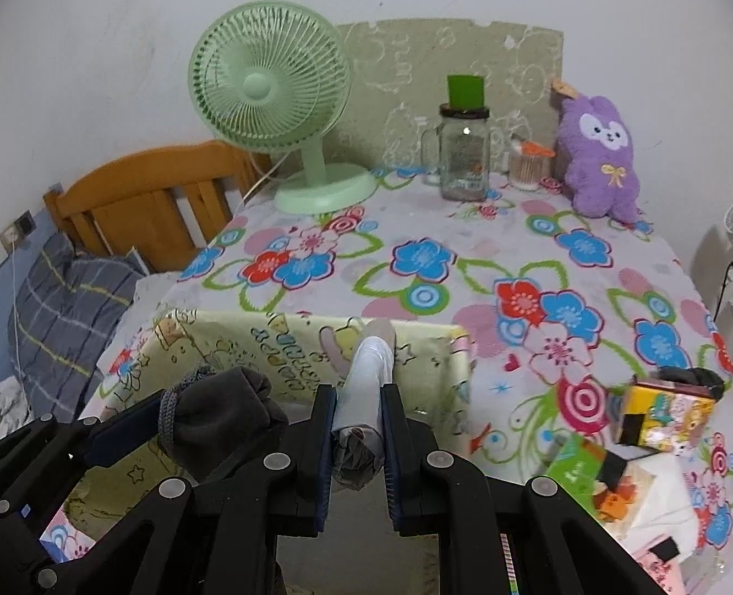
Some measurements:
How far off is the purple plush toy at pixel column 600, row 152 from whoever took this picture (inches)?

Close to 15.1in.

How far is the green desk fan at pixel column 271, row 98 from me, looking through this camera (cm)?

Somewhere near 34.3cm.

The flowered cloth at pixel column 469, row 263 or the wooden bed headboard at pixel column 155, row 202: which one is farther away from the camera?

The wooden bed headboard, it's more distant.

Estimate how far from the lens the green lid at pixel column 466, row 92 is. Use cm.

I'd estimate 37.9cm.

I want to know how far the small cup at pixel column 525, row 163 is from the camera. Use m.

0.465m from the camera.

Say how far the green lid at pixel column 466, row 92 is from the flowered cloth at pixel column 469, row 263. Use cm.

Around 23.6cm, point to point.

